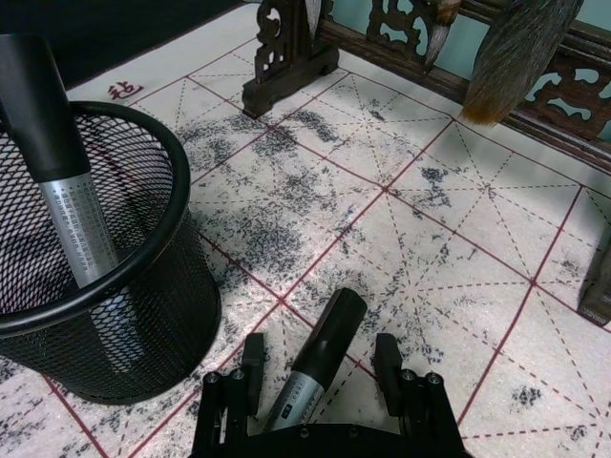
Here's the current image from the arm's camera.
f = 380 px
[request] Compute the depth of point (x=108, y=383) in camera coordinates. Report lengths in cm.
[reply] 14.0 cm
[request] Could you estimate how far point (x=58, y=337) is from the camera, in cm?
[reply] 10.5 cm
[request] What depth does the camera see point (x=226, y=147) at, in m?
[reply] 0.260 m
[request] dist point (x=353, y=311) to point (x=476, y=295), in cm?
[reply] 7.3 cm
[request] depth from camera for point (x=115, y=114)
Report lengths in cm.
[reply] 13.6 cm
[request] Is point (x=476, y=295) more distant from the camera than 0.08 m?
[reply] yes
